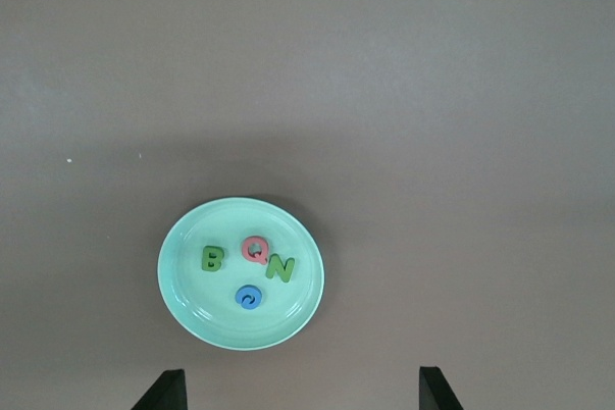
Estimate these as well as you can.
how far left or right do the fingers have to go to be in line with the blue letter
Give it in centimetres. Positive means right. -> -8.7
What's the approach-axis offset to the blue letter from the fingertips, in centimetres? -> 32.8
